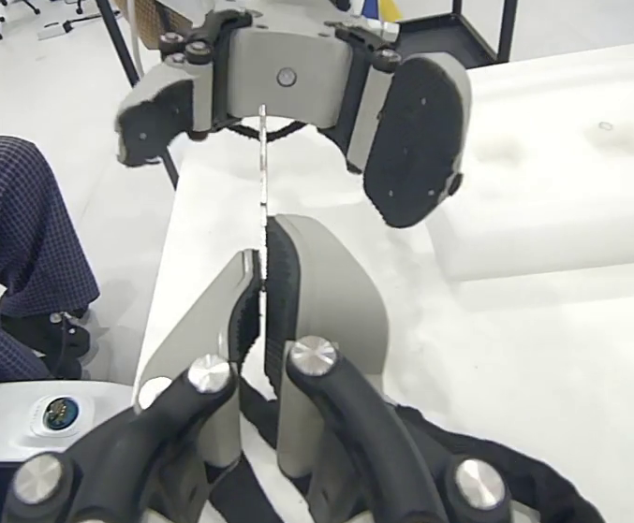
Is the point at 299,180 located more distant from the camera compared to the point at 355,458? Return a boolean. True
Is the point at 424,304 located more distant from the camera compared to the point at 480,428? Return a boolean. True
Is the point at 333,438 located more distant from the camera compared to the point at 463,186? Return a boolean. False
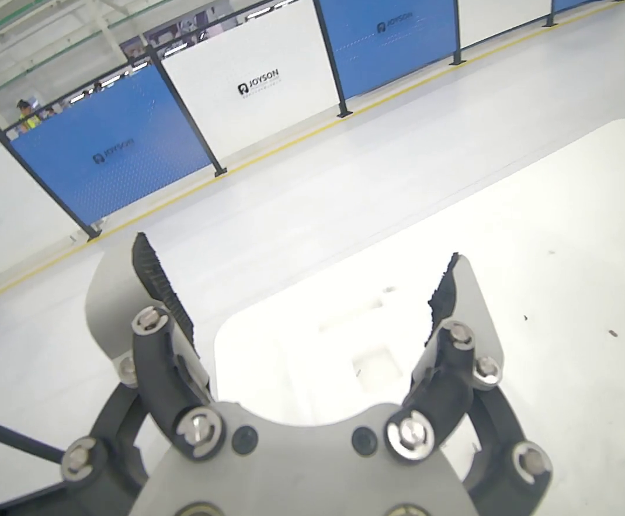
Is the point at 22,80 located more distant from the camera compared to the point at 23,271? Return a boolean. True
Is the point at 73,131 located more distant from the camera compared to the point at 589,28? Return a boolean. False
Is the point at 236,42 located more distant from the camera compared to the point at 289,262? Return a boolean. True
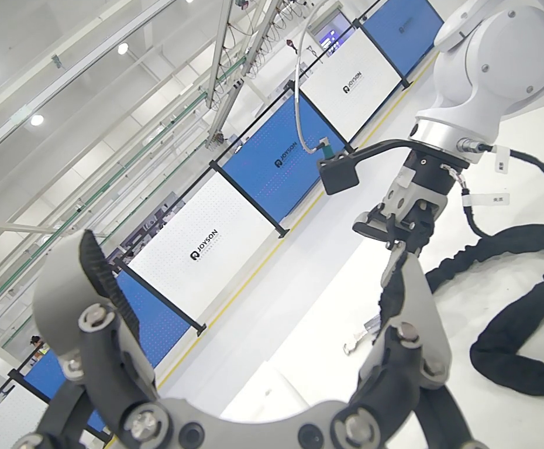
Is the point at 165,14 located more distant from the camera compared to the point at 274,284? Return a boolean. True
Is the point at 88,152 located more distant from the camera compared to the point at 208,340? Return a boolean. True
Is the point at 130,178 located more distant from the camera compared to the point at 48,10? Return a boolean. True
